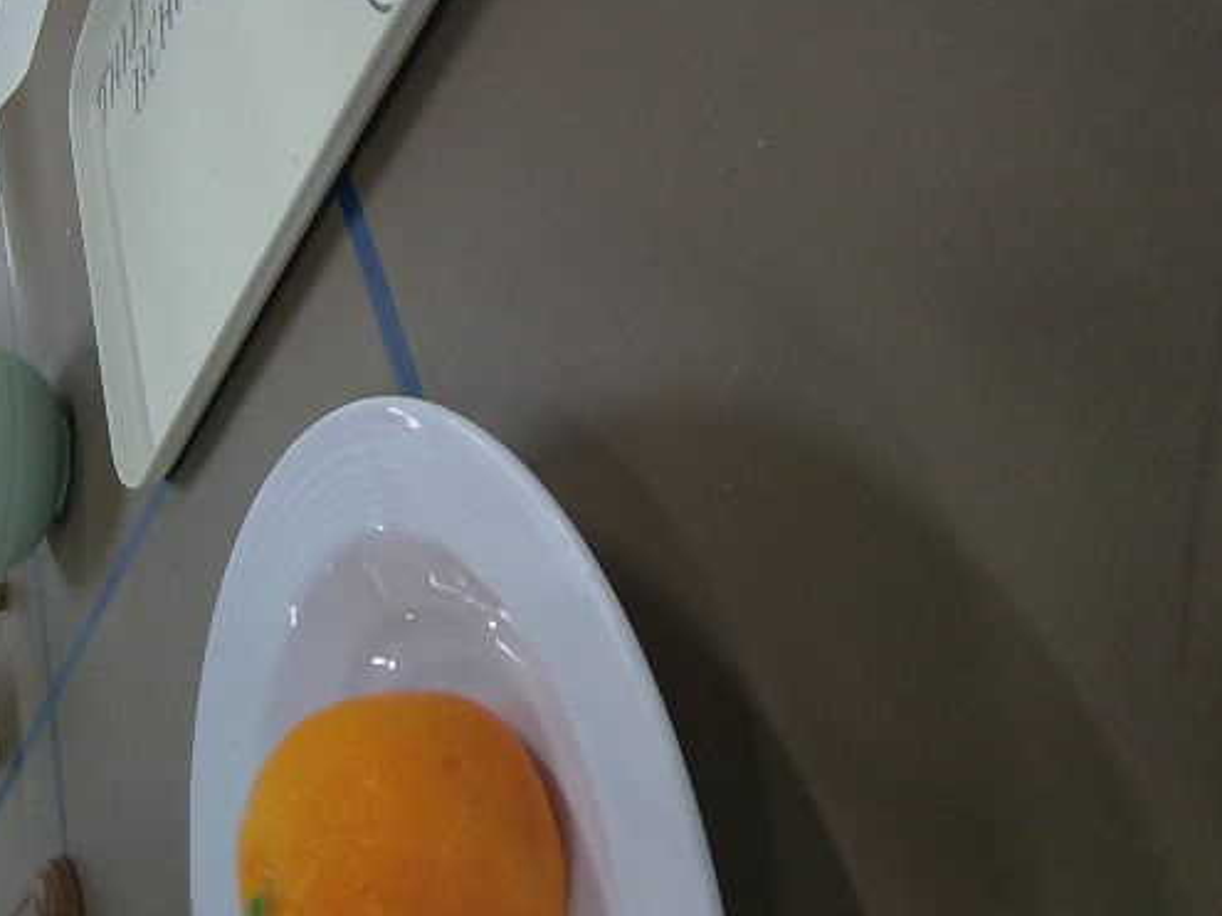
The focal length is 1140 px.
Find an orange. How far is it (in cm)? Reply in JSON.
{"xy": [401, 806], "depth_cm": 21.9}
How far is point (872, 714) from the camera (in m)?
0.19
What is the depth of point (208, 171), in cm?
45.8
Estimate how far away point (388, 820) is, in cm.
21.7
